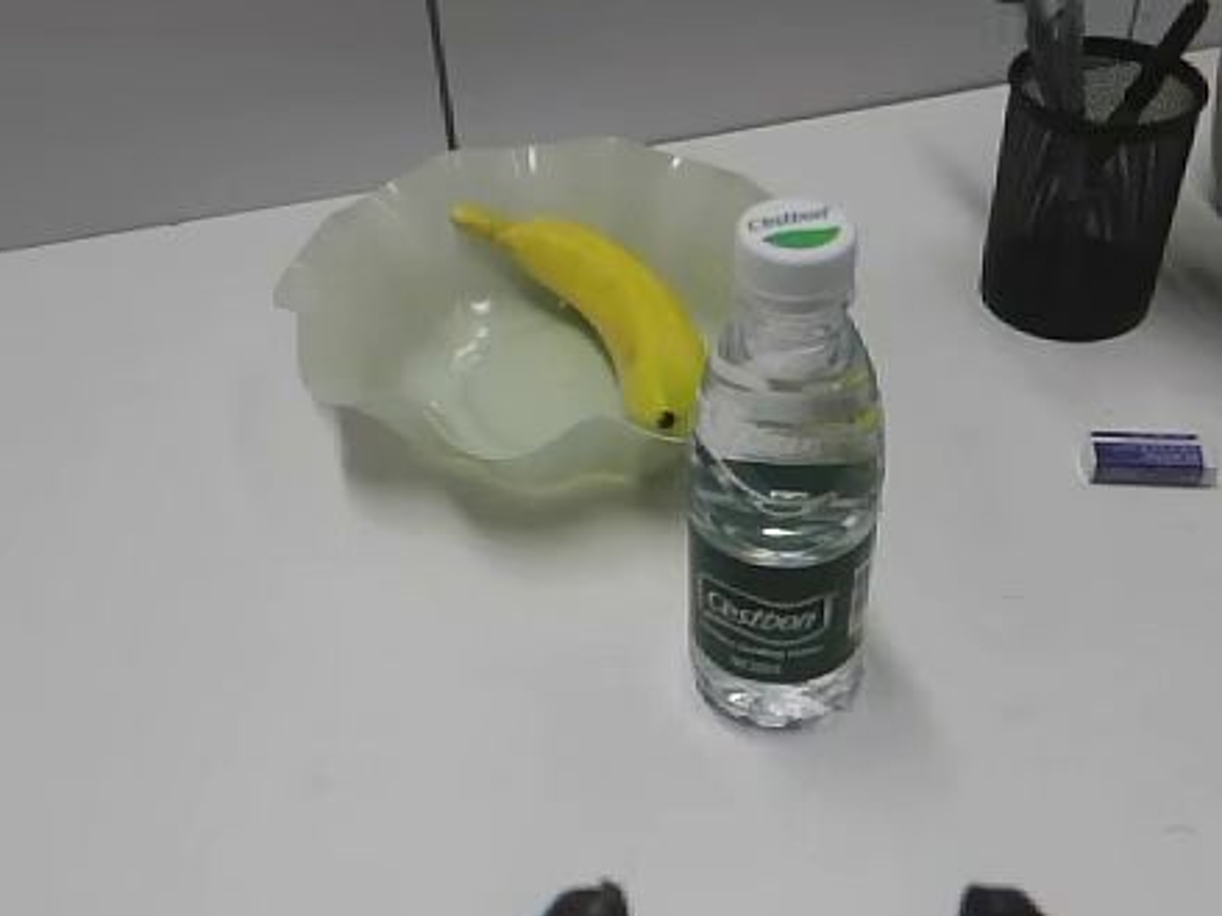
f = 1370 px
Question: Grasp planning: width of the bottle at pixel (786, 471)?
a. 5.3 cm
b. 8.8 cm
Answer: a

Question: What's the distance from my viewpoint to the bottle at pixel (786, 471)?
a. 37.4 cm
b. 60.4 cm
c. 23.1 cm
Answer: a

